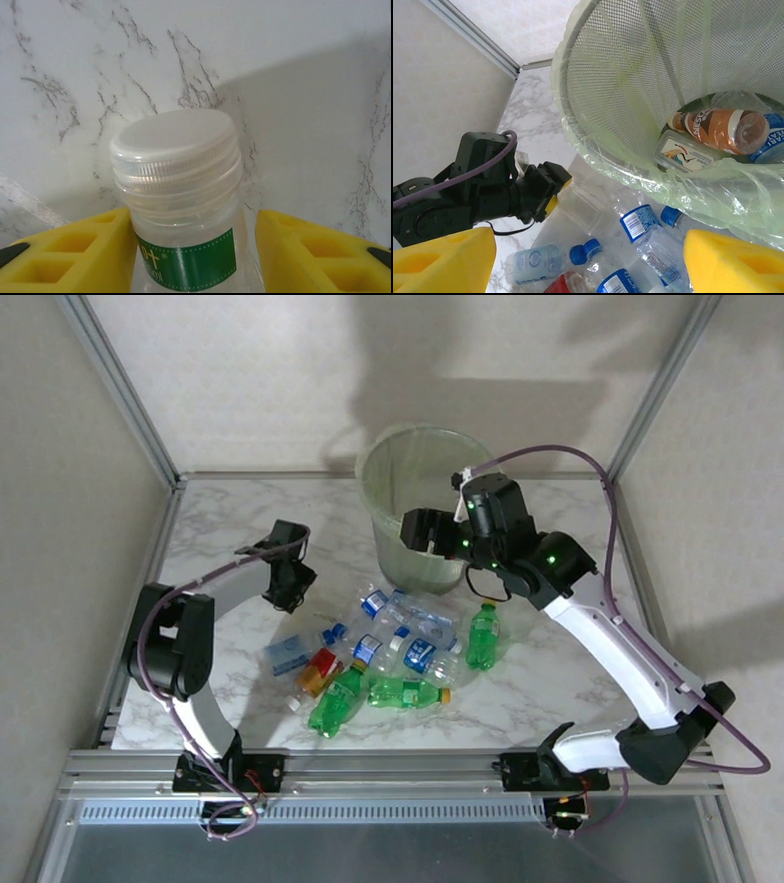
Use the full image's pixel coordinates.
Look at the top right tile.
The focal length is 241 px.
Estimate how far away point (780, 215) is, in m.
0.112
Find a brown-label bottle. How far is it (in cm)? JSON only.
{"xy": [717, 129], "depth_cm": 31.3}
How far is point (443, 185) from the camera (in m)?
0.280
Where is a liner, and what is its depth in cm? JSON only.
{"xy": [711, 183], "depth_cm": 12.7}
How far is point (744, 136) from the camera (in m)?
0.293
